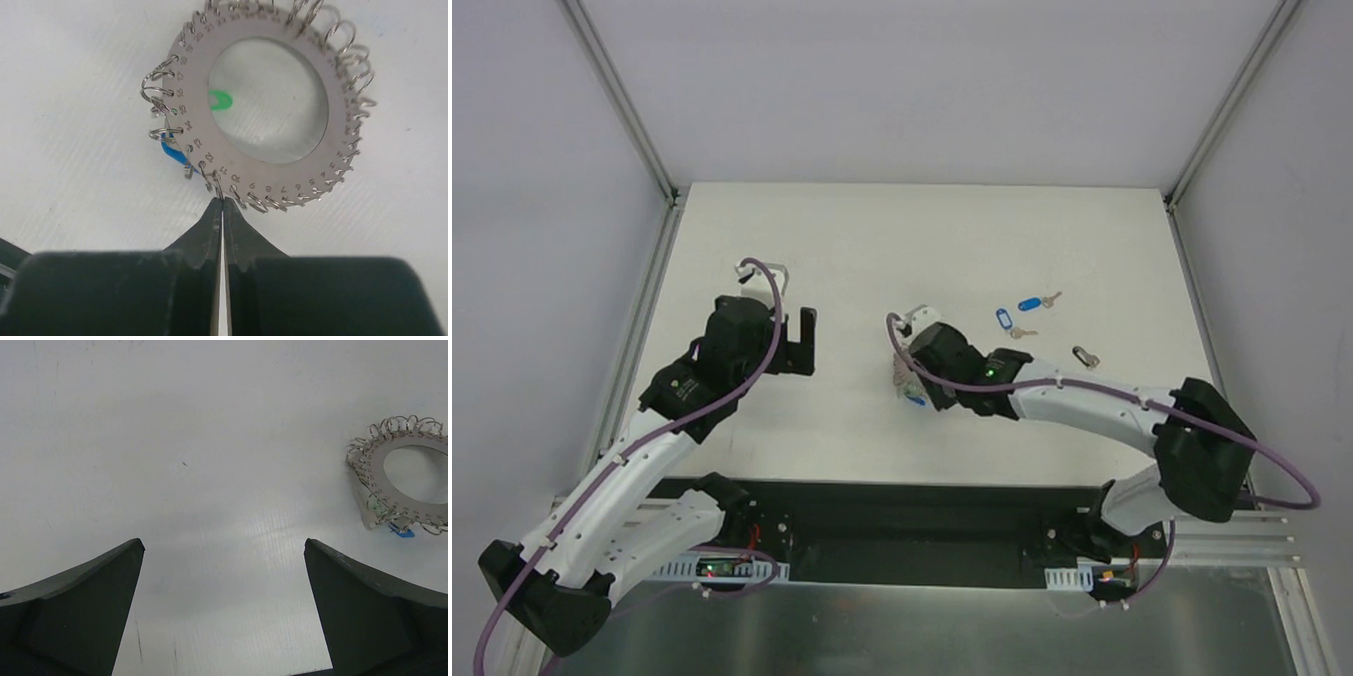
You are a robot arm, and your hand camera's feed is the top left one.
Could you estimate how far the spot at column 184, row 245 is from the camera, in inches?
3.3 inches.
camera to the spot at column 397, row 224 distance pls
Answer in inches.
9.4 inches.
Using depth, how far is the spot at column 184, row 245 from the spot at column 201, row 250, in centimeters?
0.7 centimeters.
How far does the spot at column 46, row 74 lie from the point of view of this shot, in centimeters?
19.7 centimeters.
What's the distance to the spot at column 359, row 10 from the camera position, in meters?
0.201 meters.
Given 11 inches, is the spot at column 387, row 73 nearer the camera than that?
Yes.
